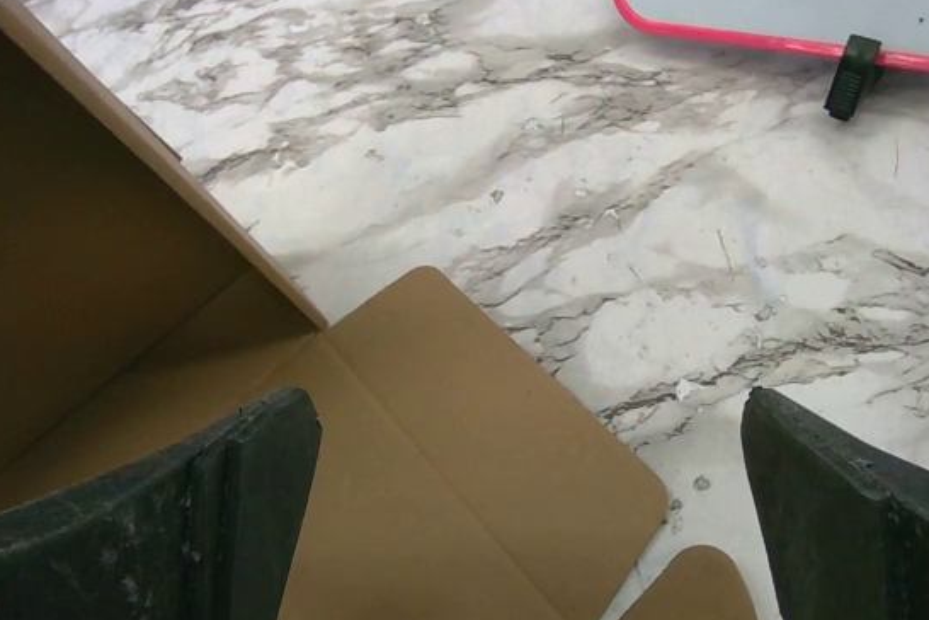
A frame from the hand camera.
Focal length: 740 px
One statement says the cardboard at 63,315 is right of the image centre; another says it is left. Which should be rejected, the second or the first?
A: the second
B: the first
B
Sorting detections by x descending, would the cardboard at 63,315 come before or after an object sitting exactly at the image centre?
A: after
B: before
A
